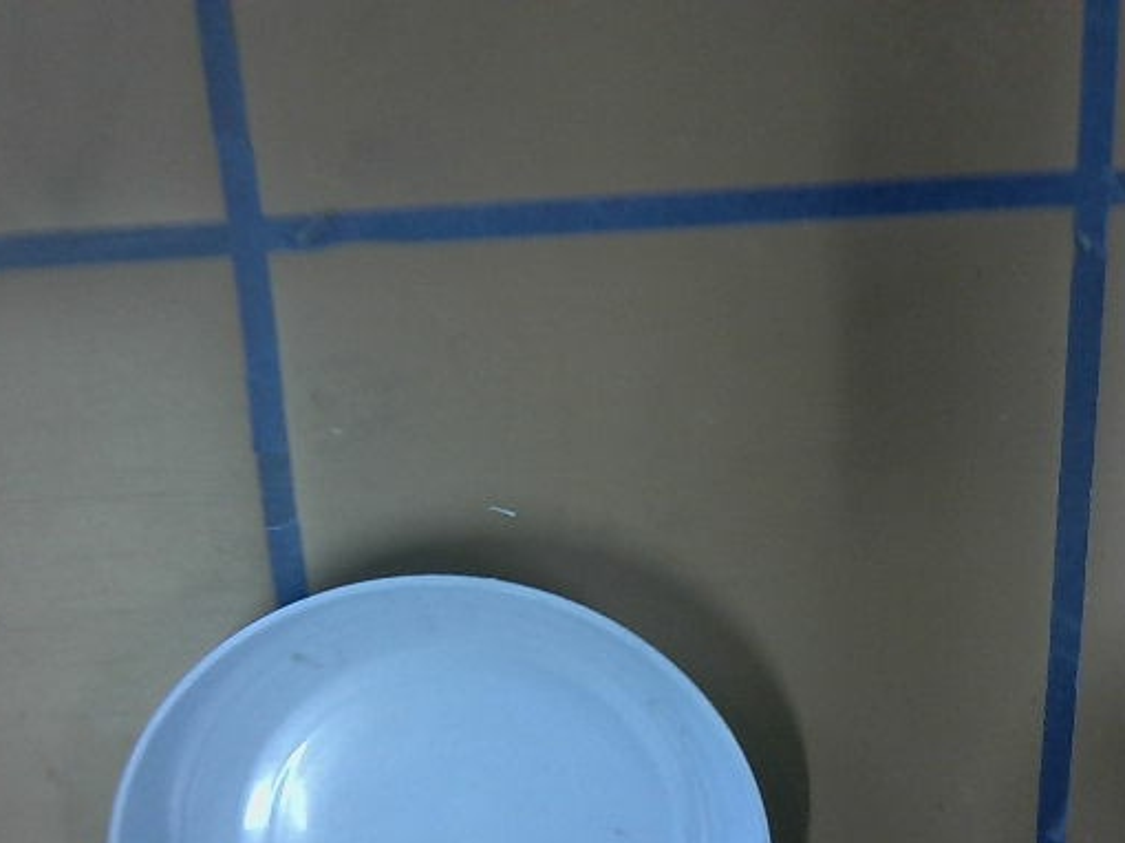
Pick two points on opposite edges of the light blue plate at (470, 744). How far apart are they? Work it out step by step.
True span ≈ 19.6 cm
Edges: (113, 817), (764, 817)
Span in the image = 764 - 113 = 651 px
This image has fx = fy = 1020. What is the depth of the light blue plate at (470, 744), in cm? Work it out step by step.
Distance = focal length · true span / span in the image = 1020 · 19.6 / 651 = 30.7 cm
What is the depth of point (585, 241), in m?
0.287
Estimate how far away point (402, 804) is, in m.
0.325
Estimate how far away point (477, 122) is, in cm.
27.9
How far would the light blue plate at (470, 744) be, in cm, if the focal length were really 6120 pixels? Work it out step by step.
Distance = focal length · true span / span in the image = 6120 · 19.6 / 651 = 184.3 cm
